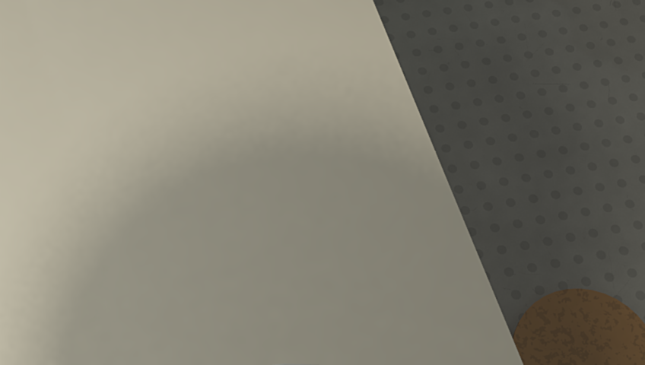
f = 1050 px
From the viewpoint of this photo, the spot at pixel <336, 207> is 253 mm away.
The estimated depth of the spot at pixel <217, 204> from the camera is 252 mm.
Measured in 3D, the distance from the spot at pixel <367, 199> to the spot at pixel <243, 217> is 30 mm.
The depth of the spot at pixel <529, 330> is 685 mm.
